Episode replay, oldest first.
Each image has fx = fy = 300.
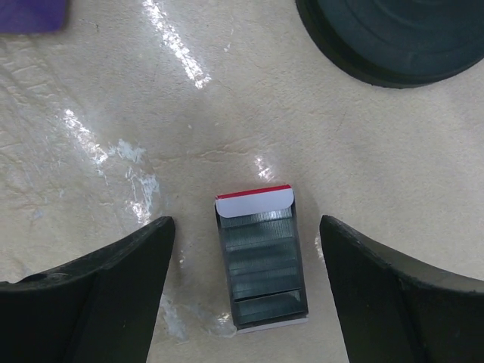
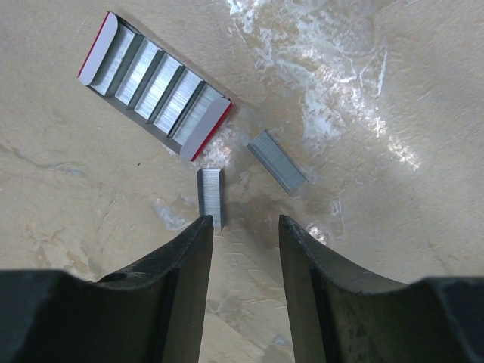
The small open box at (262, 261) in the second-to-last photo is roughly 3.9 centimetres across.
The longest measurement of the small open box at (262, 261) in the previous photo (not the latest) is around 7.2 centimetres.
